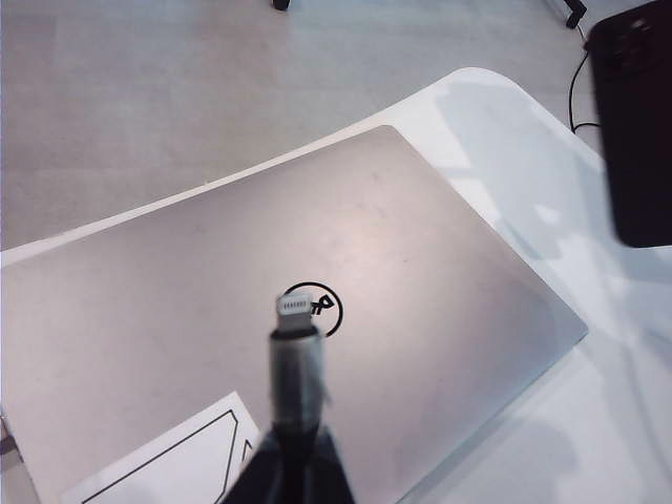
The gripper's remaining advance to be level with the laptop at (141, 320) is 6.0 inches.
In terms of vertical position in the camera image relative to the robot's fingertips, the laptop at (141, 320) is further up.
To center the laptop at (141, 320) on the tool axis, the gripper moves 4.3 inches left and 3.4 inches down.
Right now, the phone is 13.9 inches from the gripper tips.
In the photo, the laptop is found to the left of the gripper.
